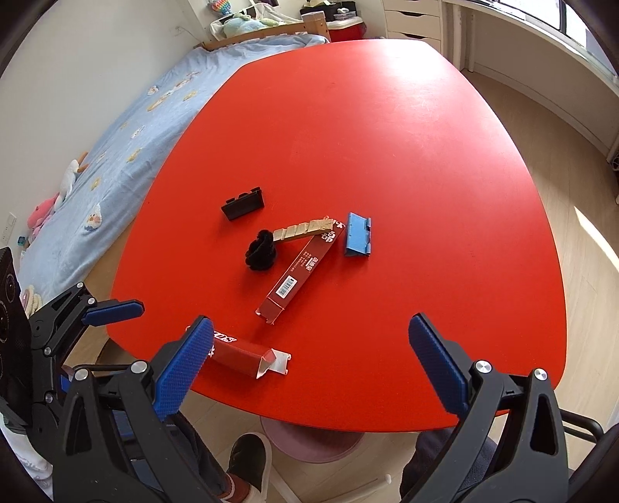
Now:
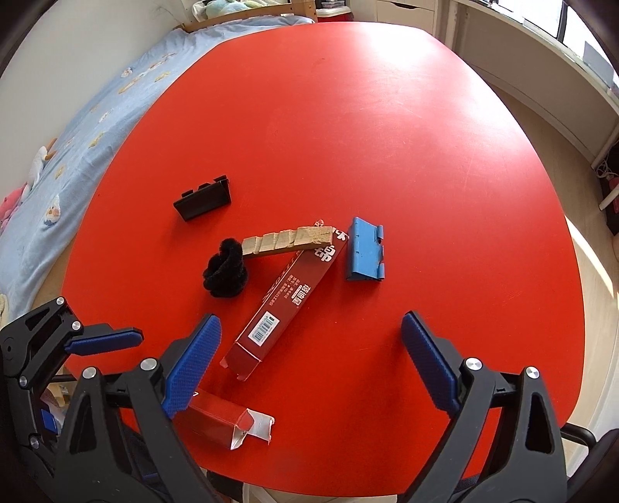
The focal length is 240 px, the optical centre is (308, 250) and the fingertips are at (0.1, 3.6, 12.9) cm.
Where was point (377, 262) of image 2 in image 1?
[365, 243]
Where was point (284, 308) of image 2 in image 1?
[300, 272]
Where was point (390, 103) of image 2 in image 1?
[386, 122]
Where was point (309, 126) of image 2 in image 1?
[323, 144]
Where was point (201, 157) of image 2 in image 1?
[238, 171]
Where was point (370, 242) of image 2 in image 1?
[361, 229]
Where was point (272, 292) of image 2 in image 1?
[292, 263]
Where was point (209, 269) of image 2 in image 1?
[249, 251]
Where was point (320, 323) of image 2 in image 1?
[326, 284]
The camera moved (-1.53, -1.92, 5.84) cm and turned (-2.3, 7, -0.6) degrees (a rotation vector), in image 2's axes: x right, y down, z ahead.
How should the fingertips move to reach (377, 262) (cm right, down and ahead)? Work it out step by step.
Same point in image 1: (365, 243)
Lens distortion: small
With the camera's turn undone = (365, 243) rotated by (2.3, -7, 0.6) degrees = (335, 234)
Disparity in x = 335 − 377 = -42 px
Pixels from centre = 335 − 308 = 27 px
Depth = (focal length × move right − pixels from centre × move ahead) ÷ disparity = (240 × (-1.53) − 27 × 5.84) ÷ (-42) = (-367.2 − 157.68) ÷ (-42) = -524.88 ÷ (-42) = 12.5 cm
Right of the camera = (x − centre x) × depth ÷ focal length = (377 − 308) × 12.5 ÷ 240 = 3.6 cm
Down from the camera = (y − centre y) × depth ÷ focal length = (262 − 250) × 12.5 ÷ 240 = 0.6 cm
Offset = (right, down, depth) − fingertips = (3.6, 0.6, 12.5) − (0.1, 3.6, 12.9) = (3.5, -3.0, -0.4) cm
Between the fingers? no
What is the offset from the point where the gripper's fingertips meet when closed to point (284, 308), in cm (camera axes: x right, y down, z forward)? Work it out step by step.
Same point in image 1: (300, 272)
Lens distortion: small
With the camera's turn undone = (300, 272) rotated by (2.3, -7, 0.6) degrees = (270, 262)
Disparity in y = 262 − 308 = -46 px
Pixels from centre = 262 − 250 = 12 px
Depth = (focal length × move down − pixels from centre × move ahead) ÷ disparity = (240 × (-1.92) − 12 × 5.84) ÷ (-46) = (-460.8 − 70.08) ÷ (-46) = -530.88 ÷ (-46) = 11.5 cm
Right of the camera = (x − centre x) × depth ÷ focal length = (284 − 308) × 11.5 ÷ 240 = -1.1 cm
Down from the camera = (y − centre y) × depth ÷ focal length = (308 − 250) × 11.5 ÷ 240 = 2.8 cm
Offset = (right, down, depth) − fingertips = (-1.1, 2.8, 11.5) − (0.1, 3.6, 12.9) = (-1.2, -0.8, -1.4) cm
Between the fingers? maybe
